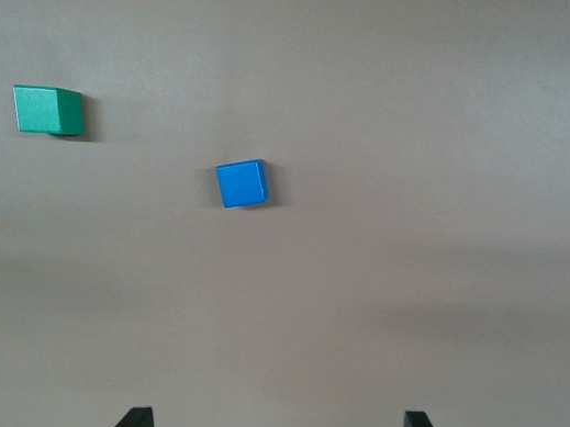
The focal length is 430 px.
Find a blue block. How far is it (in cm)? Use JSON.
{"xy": [243, 184], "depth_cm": 49.4}
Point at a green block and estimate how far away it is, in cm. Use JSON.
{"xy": [47, 109], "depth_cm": 46.4}
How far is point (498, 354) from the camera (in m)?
0.606
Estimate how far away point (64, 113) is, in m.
0.476
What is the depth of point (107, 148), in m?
0.530
